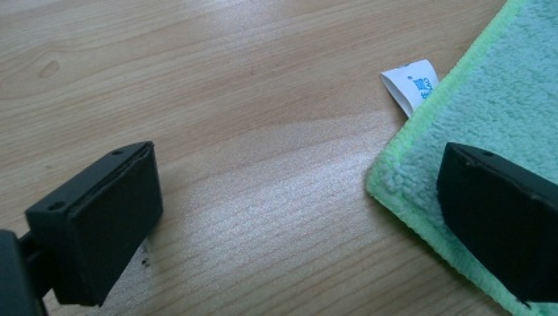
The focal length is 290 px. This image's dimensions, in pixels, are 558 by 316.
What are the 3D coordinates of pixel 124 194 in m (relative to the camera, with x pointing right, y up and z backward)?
(-0.037, -0.009, -0.068)

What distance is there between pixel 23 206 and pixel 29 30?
0.08 metres

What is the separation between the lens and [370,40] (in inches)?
5.00

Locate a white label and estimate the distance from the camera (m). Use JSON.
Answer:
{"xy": [413, 83], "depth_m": 0.116}

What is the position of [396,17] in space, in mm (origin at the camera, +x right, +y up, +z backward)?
(55, 66, -133)

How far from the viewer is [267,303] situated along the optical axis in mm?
85

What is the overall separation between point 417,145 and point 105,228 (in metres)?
0.09

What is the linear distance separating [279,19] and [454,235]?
0.11m

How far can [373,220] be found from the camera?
0.10 metres

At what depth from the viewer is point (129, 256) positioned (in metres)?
0.07

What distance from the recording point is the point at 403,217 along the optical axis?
0.284 ft

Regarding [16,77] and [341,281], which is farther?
[16,77]

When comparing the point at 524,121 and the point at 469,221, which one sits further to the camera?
the point at 524,121

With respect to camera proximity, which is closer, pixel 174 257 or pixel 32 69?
pixel 174 257

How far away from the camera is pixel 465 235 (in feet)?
0.25

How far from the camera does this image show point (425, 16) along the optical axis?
134 mm

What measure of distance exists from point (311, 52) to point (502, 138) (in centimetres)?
7.8

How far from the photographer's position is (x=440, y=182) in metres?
0.09
